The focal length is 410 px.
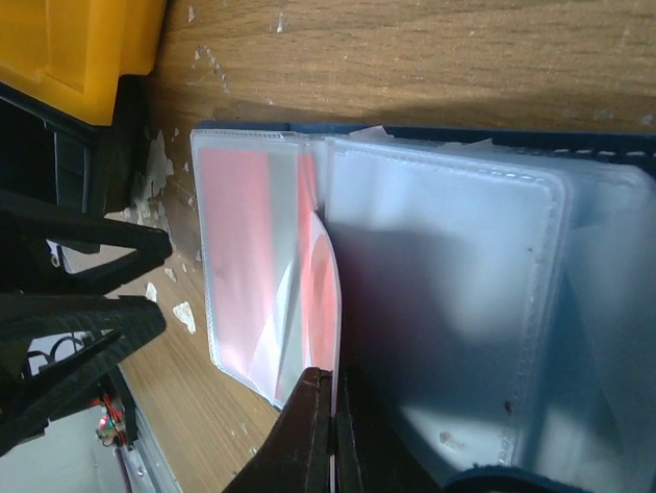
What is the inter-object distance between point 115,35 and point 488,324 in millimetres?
162

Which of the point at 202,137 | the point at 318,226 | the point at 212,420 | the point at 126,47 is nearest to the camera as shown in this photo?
the point at 318,226

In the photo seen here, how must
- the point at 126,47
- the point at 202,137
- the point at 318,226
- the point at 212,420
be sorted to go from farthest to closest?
the point at 212,420
the point at 126,47
the point at 202,137
the point at 318,226

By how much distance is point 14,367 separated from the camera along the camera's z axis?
0.536 feet

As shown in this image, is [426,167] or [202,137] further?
[202,137]

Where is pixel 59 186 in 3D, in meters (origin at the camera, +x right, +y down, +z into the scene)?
(-0.149, -0.034, 0.226)

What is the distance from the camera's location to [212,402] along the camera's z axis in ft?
0.715

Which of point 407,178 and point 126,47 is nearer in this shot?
point 407,178

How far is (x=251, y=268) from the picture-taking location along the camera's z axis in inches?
5.40

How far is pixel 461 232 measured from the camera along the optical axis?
0.071 meters

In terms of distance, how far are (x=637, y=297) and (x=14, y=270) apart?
0.222 m

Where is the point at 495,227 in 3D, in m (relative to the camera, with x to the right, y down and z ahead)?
(0.027, -0.003, 0.066)

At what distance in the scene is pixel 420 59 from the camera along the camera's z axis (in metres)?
0.083

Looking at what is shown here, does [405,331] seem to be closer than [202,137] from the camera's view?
Yes

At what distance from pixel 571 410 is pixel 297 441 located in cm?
4.3

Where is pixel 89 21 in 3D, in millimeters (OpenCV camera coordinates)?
(-85, -80, 145)

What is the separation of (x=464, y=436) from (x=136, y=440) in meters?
0.444

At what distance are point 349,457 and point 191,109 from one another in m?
0.160

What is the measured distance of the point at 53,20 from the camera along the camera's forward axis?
0.494ft

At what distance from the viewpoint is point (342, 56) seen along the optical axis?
10.0 centimetres

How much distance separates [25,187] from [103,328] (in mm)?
182

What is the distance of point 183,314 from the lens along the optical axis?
23.0 centimetres

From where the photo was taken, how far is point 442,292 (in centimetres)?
7.6
